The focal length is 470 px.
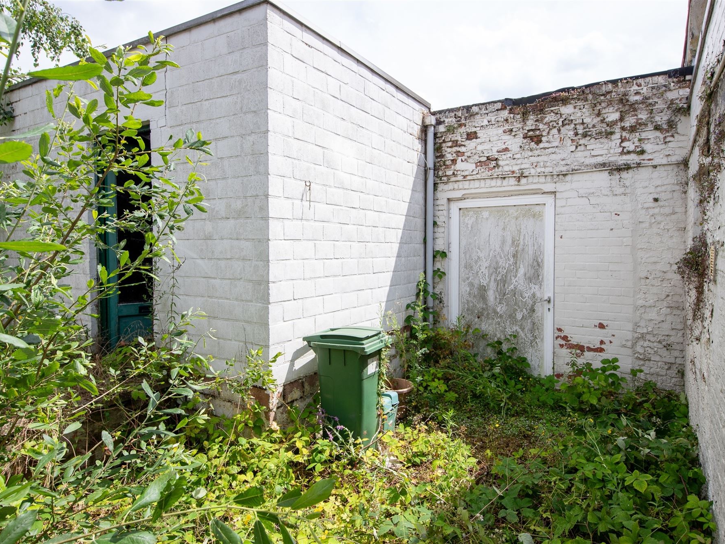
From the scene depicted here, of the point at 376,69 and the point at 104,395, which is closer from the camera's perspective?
the point at 104,395

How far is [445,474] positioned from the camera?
370 centimetres

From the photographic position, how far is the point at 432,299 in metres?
6.43

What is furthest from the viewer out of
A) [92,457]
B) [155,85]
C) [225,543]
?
[155,85]

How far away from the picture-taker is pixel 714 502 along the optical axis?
2.81 metres

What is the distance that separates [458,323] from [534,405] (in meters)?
1.51

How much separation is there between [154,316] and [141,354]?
227cm

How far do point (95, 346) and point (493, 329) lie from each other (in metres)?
4.68

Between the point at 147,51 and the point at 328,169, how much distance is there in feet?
7.10

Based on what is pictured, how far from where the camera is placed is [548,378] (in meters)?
5.43

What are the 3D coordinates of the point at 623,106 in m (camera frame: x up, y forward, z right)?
(1.88, 5.28, 2.97)

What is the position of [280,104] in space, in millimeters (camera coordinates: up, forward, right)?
(1415, 3943, -691)

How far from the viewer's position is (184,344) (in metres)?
2.26

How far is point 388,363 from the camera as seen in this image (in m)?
5.38

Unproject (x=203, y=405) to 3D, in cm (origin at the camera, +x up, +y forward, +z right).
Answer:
(-119, 419, -143)

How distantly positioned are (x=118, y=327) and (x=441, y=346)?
3.82 meters

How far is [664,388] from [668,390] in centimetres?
7

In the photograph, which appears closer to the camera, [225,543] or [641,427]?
[225,543]

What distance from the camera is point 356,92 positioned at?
495 centimetres

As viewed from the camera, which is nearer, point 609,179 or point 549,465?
point 549,465

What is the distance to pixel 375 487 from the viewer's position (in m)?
3.43

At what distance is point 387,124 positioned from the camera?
5514mm

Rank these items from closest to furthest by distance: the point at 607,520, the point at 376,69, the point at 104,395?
the point at 104,395 → the point at 607,520 → the point at 376,69
